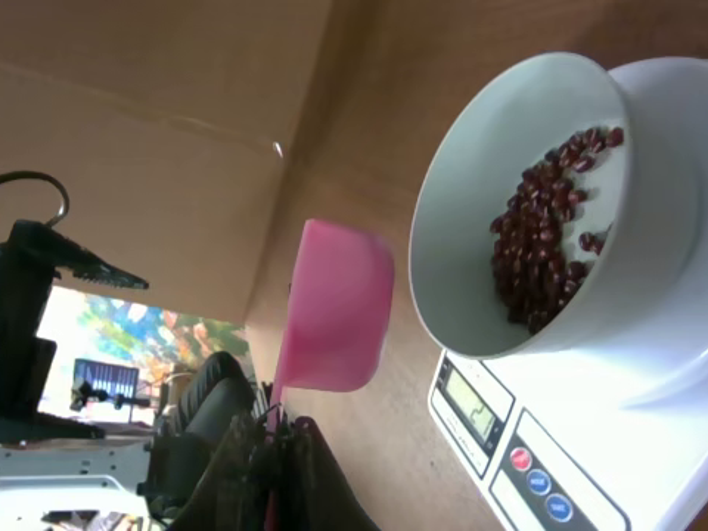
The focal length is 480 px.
(1) Nearer to camera: the bowl, or the red button at [521, 459]?
Solution: The bowl
(2) Can the hand, opened 0.06 m, get around the bowl? True or false?
Solution: False
